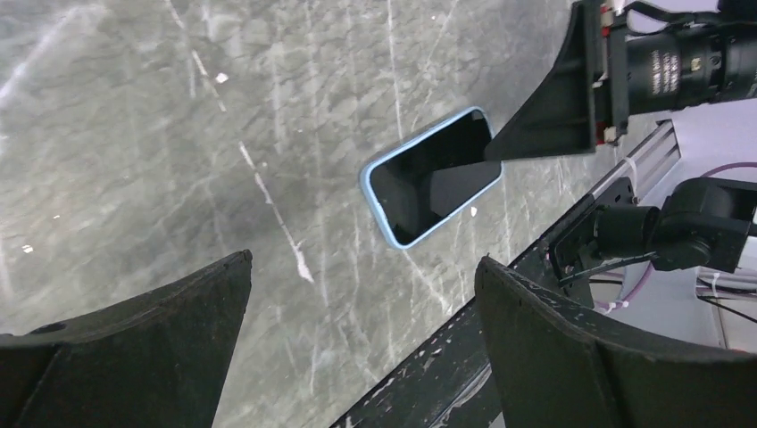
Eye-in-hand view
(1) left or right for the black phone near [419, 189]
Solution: right
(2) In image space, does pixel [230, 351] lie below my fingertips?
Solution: yes
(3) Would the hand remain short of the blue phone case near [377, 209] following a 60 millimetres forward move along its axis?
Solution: yes
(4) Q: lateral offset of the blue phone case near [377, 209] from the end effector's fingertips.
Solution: 5 millimetres right
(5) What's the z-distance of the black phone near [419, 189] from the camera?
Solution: 328 millimetres
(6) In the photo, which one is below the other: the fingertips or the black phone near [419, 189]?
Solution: the fingertips
